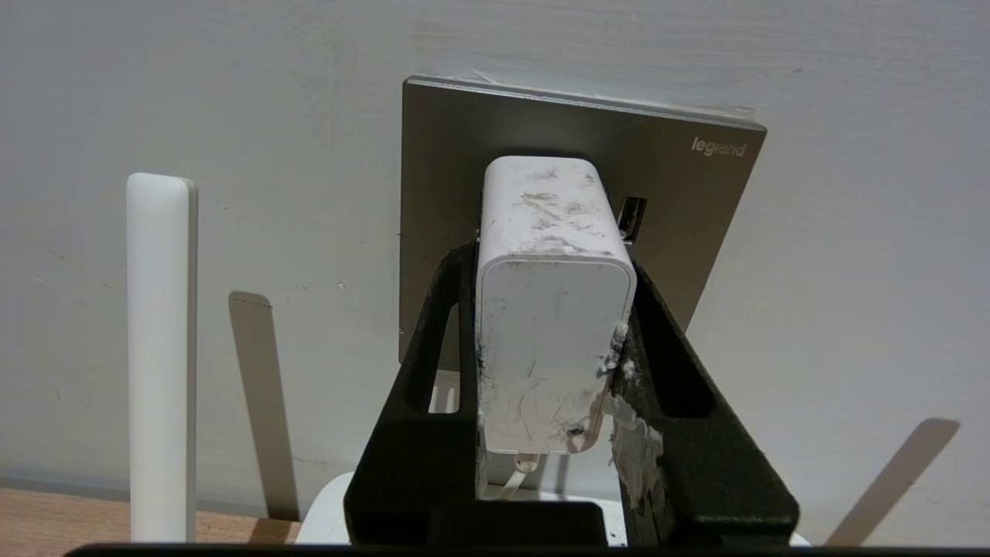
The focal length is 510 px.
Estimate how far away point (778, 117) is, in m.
0.128
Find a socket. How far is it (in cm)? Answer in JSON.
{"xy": [688, 225], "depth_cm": 13.7}
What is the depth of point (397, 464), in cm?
7.3
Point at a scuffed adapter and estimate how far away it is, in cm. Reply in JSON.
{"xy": [553, 309], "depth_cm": 10.0}
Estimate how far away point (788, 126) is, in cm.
12.9
